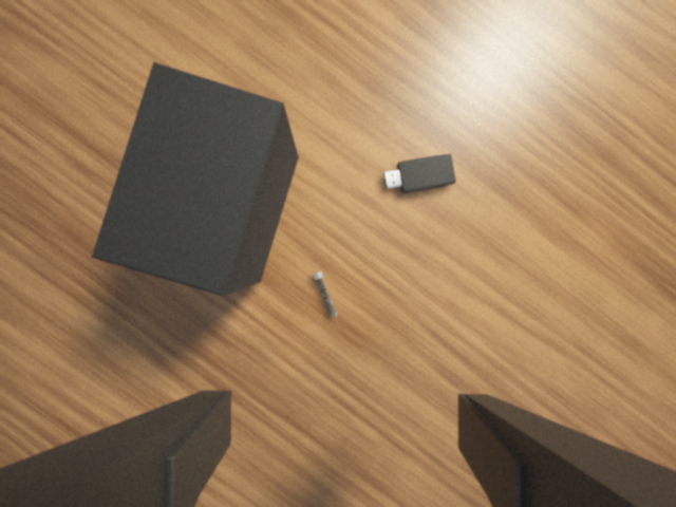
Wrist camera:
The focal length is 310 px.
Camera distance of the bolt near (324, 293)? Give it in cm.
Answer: ~14.4 centimetres
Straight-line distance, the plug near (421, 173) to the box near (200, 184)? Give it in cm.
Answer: ~9.6 centimetres
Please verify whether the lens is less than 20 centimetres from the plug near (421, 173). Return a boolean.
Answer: true
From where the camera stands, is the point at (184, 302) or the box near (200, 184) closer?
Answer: the box near (200, 184)
